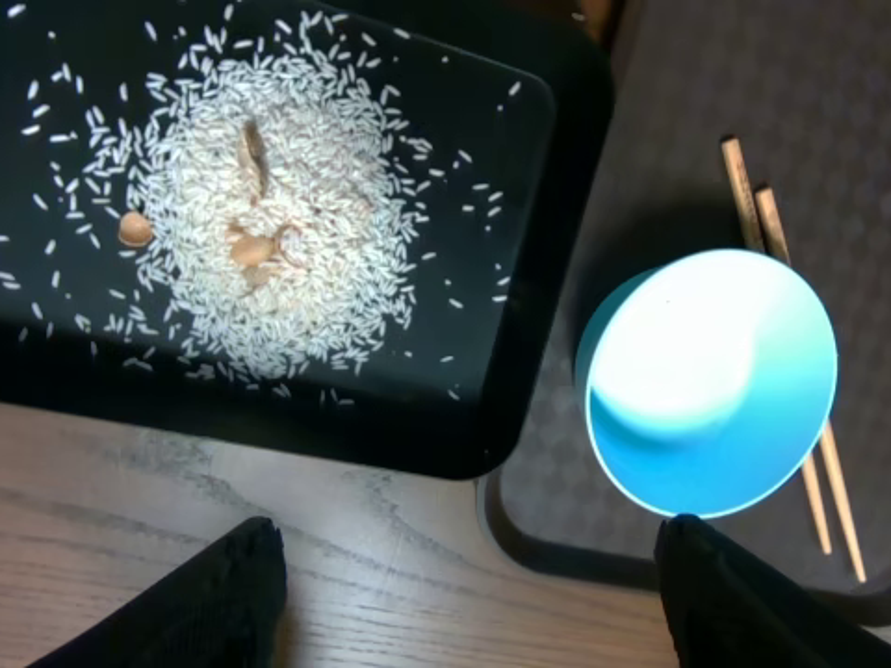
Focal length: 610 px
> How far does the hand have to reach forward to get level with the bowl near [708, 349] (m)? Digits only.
0.198
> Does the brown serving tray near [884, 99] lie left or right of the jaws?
right
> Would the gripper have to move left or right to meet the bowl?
right
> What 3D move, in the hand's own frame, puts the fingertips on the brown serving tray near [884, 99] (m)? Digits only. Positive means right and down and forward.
(0.212, -0.047, 0.253)
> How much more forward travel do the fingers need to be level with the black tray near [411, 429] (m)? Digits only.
0.165
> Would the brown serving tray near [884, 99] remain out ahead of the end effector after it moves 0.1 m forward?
yes
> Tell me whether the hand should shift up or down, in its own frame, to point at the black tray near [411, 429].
down
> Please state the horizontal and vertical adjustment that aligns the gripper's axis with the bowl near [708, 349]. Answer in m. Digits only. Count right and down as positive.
(0.122, 0.068)
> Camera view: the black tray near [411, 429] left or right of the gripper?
left
